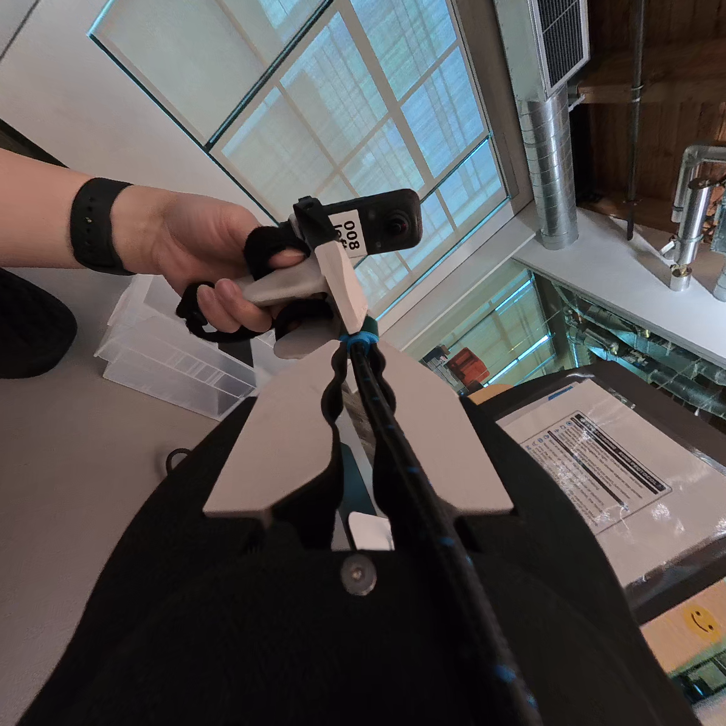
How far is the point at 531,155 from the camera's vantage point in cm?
248.3

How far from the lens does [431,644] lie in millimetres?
43

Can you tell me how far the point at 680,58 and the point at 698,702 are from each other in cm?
451.7

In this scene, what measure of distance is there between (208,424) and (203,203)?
0.924 feet

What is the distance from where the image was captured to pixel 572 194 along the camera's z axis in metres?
2.699

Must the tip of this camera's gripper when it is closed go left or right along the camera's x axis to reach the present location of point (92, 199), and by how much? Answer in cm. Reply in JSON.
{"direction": "left", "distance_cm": 18.1}

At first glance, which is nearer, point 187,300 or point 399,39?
point 187,300

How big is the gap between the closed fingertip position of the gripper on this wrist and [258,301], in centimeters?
6.2

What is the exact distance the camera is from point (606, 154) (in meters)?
2.847

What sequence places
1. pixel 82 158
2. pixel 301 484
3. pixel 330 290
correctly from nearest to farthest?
pixel 301 484
pixel 330 290
pixel 82 158

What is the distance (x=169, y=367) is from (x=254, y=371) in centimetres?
8.7

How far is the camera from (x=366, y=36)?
2200 millimetres

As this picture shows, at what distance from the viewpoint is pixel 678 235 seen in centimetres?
203.8

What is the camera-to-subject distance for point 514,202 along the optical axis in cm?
340.6

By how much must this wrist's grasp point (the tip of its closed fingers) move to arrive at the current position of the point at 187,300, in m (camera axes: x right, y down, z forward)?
(-0.123, -0.037, 0.070)

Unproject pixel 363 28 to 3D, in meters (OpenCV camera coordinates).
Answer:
(0.001, -2.384, 2.171)

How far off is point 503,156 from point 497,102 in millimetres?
468

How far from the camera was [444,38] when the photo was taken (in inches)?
93.24

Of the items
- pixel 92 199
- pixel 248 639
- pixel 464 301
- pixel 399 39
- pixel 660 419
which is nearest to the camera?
pixel 248 639

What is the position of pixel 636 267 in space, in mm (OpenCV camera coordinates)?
(2346, -817, 2615)

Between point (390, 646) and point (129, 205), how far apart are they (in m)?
0.277

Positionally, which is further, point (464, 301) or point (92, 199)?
point (464, 301)

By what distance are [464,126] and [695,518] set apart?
3468 millimetres

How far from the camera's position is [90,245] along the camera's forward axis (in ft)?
0.692

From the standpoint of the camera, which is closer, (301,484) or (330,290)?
(301,484)

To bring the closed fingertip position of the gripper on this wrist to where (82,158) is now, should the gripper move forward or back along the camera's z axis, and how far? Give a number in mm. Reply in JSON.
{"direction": "forward", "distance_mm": 1824}

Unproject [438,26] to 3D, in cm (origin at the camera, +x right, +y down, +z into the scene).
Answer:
(57.5, -255.6, 231.2)
